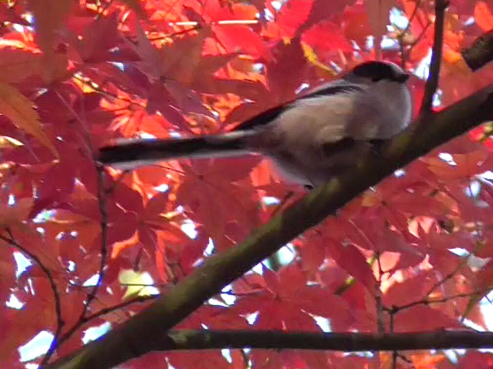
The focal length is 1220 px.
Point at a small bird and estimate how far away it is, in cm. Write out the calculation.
Position in the image: (298, 128)
Edge pixels: (99, 162), (412, 105)
Apparent size = sqrt((412 - 99)^2 + (162 - 105)^2) = 318 px
Real size: about 15.0 cm
Depth = focal length * real size / apparent size = 1220 * 15.0 / 318 = 57.5 cm
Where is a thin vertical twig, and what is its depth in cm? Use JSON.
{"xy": [438, 31], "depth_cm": 43.8}
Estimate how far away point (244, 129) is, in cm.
56.8
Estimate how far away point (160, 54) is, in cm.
51.3
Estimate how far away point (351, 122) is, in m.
0.581
